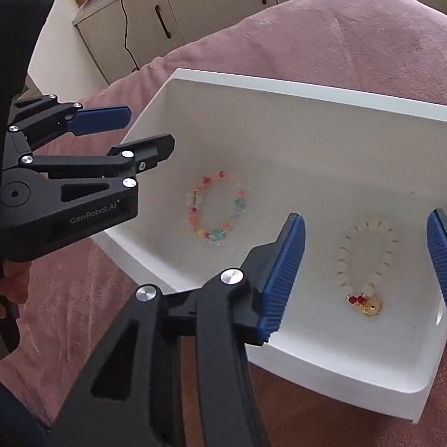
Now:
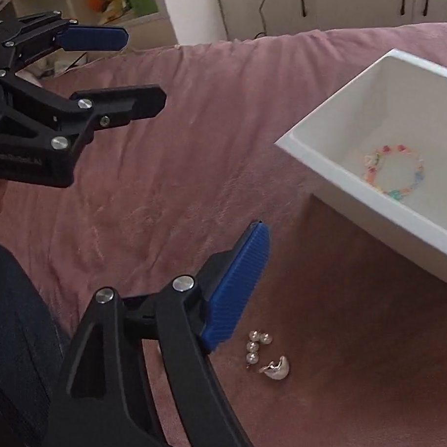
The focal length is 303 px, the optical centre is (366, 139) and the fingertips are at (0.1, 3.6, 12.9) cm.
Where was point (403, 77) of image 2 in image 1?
[194, 98]
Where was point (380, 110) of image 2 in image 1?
[190, 137]
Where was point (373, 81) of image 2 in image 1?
[162, 114]
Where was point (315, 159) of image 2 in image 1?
[103, 238]
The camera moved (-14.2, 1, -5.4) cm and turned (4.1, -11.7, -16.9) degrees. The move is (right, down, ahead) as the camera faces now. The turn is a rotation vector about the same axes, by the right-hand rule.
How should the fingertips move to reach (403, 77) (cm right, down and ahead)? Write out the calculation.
Match in image 1: (194, 98)
Lens distortion: too large to triangulate
Estimated depth ≈ 34.3 cm
Right of the camera ≈ 4.3 cm
Down from the camera ≈ -7.2 cm
From the fingertips = (right, down, depth) − fingertips = (4.3, -7.2, 34.3) − (0.1, 3.6, 12.9) = (4.2, -10.8, 21.4) cm
Would the fingertips close on that exact spot? no
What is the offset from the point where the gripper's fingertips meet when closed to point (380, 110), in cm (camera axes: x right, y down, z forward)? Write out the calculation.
Match in image 1: (190, 137)
Lens distortion: too large to triangulate
Estimated depth ≈ 38.3 cm
Right of the camera = (x − centre x) × depth / focal length = (380 − 366) × 38.3 / 303 = 1.8 cm
Down from the camera = (y − centre y) × depth / focal length = (110 − 139) × 38.3 / 303 = -3.7 cm
From the fingertips = (right, down, depth) − fingertips = (1.8, -3.7, 38.3) − (0.1, 3.6, 12.9) = (1.7, -7.3, 25.4) cm
Would the fingertips close on that exact spot? no
